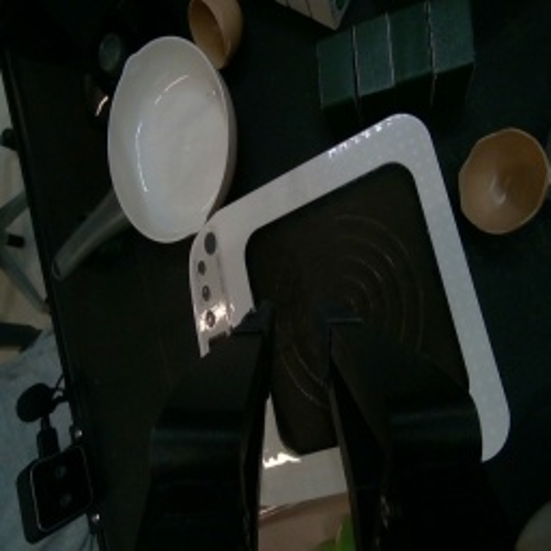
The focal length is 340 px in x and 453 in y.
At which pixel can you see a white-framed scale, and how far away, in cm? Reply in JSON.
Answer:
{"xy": [356, 270], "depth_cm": 21.3}

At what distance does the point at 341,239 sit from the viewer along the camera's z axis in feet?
0.713

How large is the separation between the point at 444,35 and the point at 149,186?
237 mm

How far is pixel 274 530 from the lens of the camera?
23.2 cm

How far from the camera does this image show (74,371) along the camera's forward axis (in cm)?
33.1

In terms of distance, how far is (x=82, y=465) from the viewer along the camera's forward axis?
303 mm

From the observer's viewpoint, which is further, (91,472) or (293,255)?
(91,472)

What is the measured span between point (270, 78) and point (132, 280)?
0.183 metres

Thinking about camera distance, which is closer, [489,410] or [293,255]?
[489,410]

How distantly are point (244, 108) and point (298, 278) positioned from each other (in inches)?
4.96

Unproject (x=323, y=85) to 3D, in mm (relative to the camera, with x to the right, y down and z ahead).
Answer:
(30, -91, 216)

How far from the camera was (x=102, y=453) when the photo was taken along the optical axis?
308 millimetres

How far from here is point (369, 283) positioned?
0.210 meters

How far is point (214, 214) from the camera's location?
25.8 cm

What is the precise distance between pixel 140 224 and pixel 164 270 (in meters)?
0.036

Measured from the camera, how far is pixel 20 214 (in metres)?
1.329

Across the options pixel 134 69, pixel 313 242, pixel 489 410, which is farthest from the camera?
pixel 134 69

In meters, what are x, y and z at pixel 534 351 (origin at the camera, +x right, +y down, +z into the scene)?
(0.153, 0.035, 0.198)
